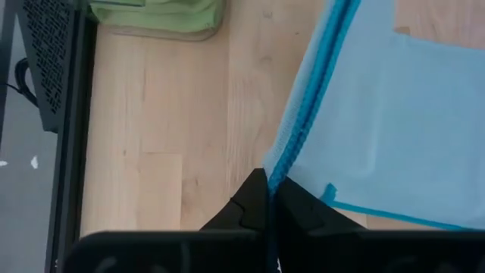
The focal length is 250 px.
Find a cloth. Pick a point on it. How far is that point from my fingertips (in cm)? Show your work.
Where the fingertips would meet: pixel (267, 181), depth ≈ 11.0 cm
Cloth: pixel (388, 161), depth ≈ 24.1 cm
Ahead = object depth - fingertip depth = 24.1 - 11.0 = 13.1 cm
Right of the fingertips ≈ 13.2 cm
Down from the fingertips ≈ 0.4 cm
Total distance = √(ahead² + right² + down²) = √(13.1² + 13.2² + 0.4²) = 18.6 cm
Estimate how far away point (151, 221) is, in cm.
26.1
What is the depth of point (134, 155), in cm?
26.8
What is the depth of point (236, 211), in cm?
6.8
